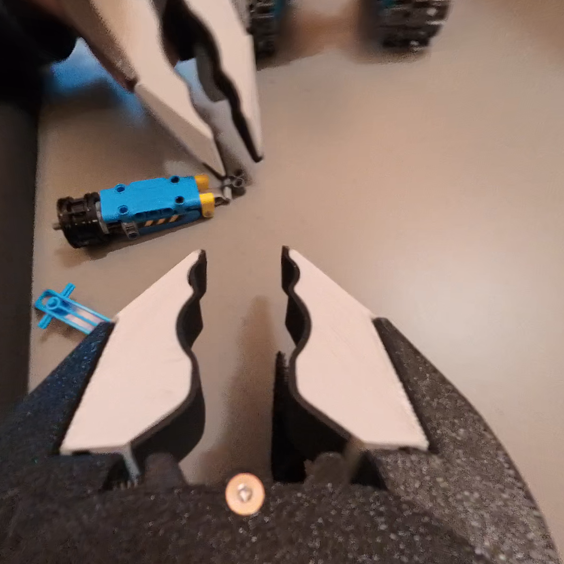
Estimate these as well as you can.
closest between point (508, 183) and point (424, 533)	Point (424, 533).
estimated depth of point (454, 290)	18 centimetres.
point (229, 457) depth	15 centimetres.
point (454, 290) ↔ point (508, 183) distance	8 centimetres.
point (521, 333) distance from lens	17 centimetres.
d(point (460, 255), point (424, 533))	16 centimetres.
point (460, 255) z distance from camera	19 centimetres.
